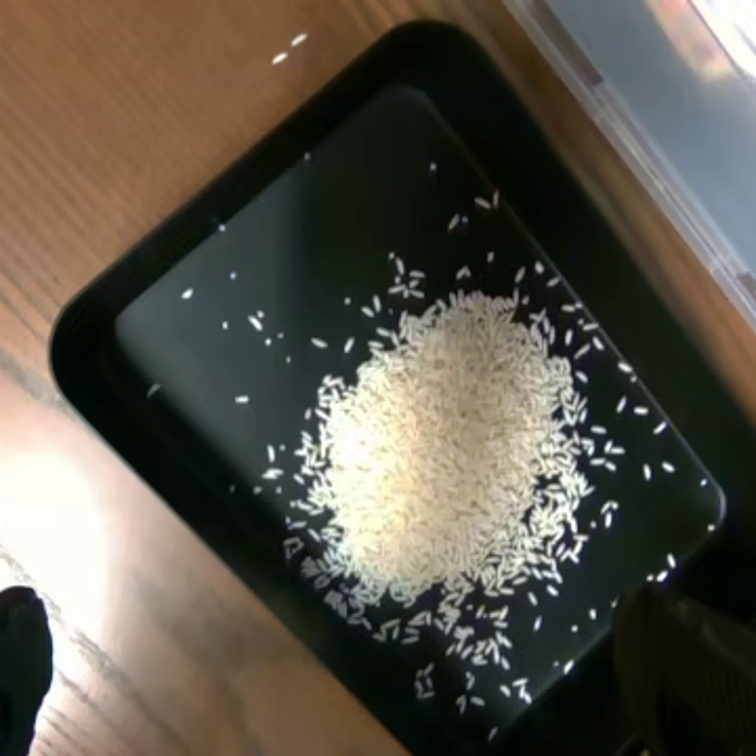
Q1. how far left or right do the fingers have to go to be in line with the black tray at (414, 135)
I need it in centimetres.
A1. Right by 3.5 cm

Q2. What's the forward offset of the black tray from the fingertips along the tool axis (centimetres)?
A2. 21.7 cm

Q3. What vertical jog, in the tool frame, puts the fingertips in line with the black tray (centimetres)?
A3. Up by 4.0 cm

